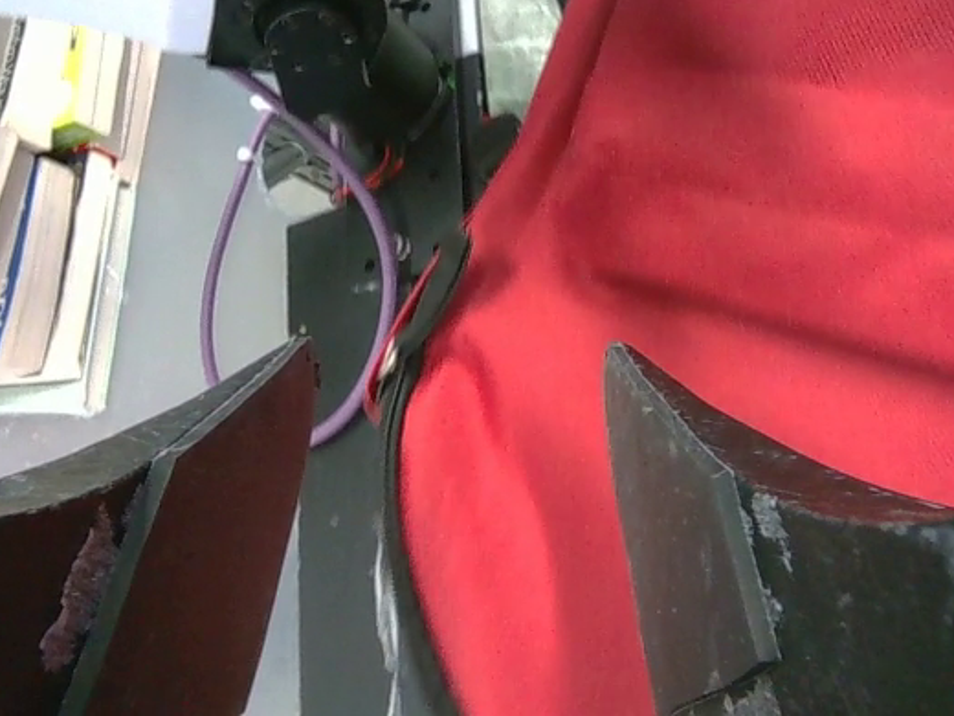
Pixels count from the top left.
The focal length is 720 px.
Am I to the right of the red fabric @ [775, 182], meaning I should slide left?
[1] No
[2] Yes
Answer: 1
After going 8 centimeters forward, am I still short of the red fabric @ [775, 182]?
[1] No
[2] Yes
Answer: 1
